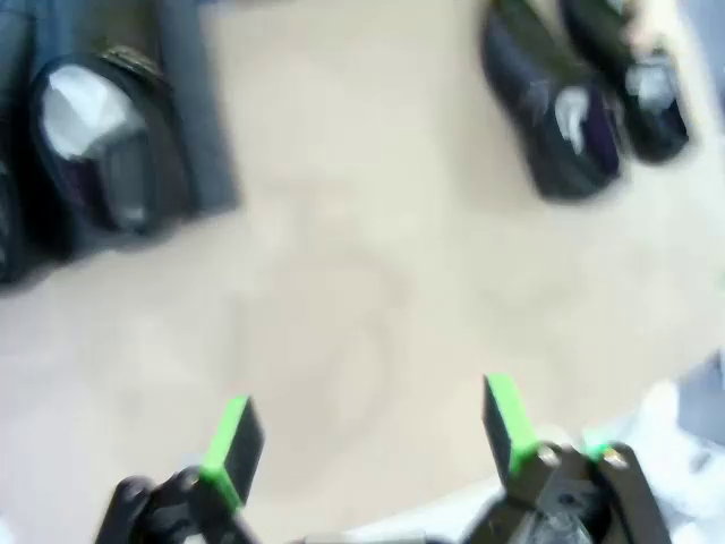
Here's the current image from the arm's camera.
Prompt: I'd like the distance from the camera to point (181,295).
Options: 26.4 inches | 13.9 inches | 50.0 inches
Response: 13.9 inches

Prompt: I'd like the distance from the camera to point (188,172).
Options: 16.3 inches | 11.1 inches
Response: 11.1 inches

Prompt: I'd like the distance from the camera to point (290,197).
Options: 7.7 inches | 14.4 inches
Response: 14.4 inches

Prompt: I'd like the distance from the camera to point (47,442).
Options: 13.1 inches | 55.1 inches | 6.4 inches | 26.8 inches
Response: 13.1 inches

